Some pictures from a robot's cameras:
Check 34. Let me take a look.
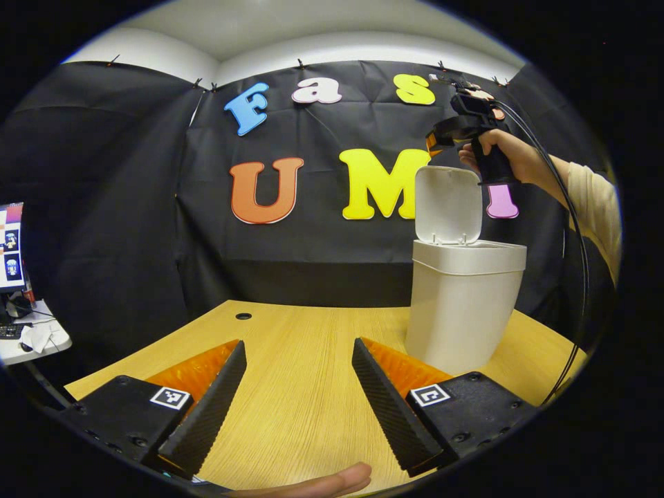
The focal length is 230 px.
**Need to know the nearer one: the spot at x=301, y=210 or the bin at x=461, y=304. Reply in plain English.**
That's the bin at x=461, y=304.

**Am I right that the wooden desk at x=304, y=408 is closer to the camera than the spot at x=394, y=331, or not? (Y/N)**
Y.

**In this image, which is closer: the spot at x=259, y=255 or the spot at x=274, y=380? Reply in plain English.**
The spot at x=274, y=380 is in front.

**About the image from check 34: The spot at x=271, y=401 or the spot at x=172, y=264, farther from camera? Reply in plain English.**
That's the spot at x=172, y=264.

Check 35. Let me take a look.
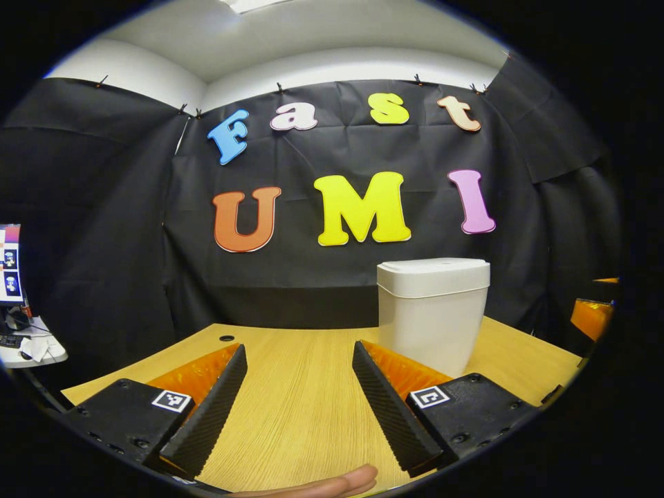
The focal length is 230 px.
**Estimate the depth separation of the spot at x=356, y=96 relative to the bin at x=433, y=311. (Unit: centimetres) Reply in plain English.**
55.1 cm.

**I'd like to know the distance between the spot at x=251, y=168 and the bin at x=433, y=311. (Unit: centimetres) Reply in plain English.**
It's about 87.4 cm.

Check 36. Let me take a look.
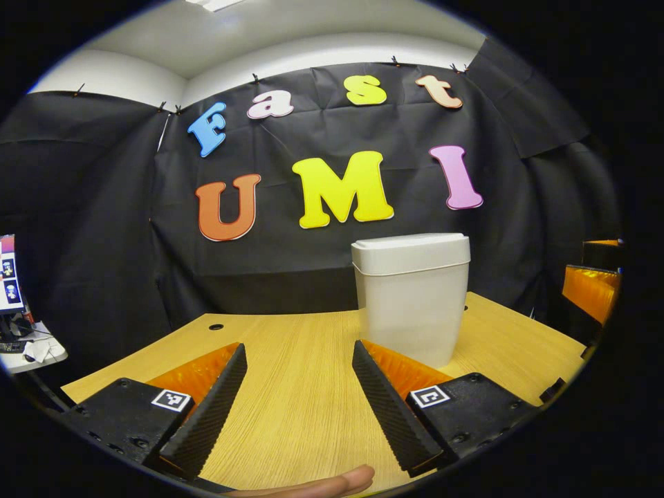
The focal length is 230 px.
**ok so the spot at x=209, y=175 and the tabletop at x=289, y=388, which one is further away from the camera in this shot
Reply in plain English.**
The spot at x=209, y=175 is the more distant one.

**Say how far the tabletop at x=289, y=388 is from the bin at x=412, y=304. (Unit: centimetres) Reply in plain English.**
I get 27.0 cm.

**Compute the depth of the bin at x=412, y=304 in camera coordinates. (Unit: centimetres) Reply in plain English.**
Close to 31.5 cm.

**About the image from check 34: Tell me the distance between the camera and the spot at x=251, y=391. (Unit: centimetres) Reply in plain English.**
Estimated at 28.5 cm.

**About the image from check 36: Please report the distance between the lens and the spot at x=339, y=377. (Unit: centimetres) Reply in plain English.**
The depth is 35.3 cm.

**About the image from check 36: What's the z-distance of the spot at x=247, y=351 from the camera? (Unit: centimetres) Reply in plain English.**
46.3 cm.

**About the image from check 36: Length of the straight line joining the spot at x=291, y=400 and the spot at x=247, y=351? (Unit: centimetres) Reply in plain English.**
That's roughly 23.0 cm.

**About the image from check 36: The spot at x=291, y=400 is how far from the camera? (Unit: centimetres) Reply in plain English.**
Somewhere near 28.4 cm.

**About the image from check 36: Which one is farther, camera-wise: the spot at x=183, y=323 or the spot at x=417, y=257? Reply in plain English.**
The spot at x=183, y=323, by depth.

